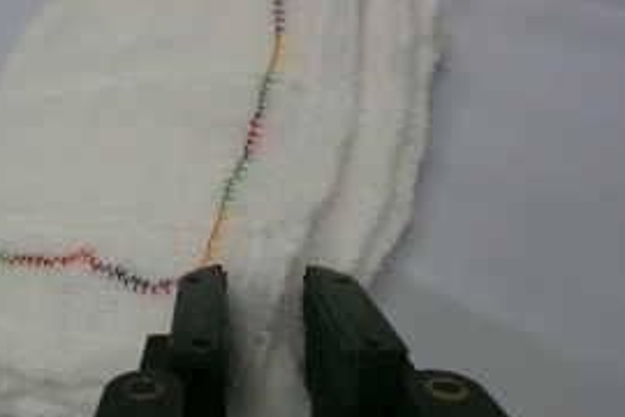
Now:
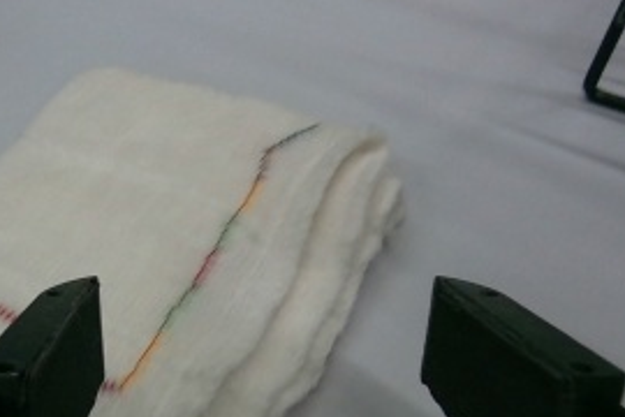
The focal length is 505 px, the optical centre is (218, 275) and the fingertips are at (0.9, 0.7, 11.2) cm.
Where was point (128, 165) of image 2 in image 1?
[127, 70]
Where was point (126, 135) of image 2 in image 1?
[113, 44]
